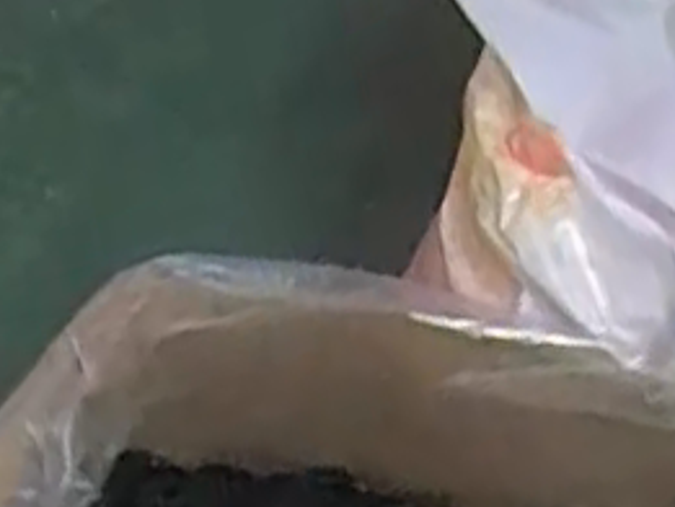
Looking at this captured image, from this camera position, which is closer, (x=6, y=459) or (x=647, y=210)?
(x=6, y=459)

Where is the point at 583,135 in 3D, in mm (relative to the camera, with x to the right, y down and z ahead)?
(165, -79, 1069)

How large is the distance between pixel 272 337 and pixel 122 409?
0.351 ft

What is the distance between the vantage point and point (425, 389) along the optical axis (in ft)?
3.187

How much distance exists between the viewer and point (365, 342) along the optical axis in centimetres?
95.4

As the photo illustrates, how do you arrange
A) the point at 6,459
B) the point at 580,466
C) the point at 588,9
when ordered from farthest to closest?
1. the point at 588,9
2. the point at 580,466
3. the point at 6,459

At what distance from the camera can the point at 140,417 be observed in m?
1.016

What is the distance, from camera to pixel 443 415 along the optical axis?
0.983 metres

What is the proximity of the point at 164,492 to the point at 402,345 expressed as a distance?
0.696 ft

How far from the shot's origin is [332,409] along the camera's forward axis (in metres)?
1.025

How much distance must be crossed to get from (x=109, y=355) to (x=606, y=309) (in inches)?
12.42

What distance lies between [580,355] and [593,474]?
9.2 cm

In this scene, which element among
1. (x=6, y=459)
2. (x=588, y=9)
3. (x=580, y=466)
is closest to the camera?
(x=6, y=459)

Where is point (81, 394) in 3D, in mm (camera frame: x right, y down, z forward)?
(-150, 82, 933)

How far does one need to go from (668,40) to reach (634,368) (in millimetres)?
259

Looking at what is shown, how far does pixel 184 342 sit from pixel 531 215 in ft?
0.762

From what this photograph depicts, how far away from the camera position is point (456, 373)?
3.108 ft

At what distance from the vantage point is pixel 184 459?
1.061 metres

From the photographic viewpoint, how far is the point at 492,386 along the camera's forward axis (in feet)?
3.096

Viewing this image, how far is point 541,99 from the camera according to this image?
107.0 centimetres

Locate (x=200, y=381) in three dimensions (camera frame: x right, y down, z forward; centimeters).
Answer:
(-8.6, 8.0, 99.8)

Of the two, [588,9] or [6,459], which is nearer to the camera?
[6,459]
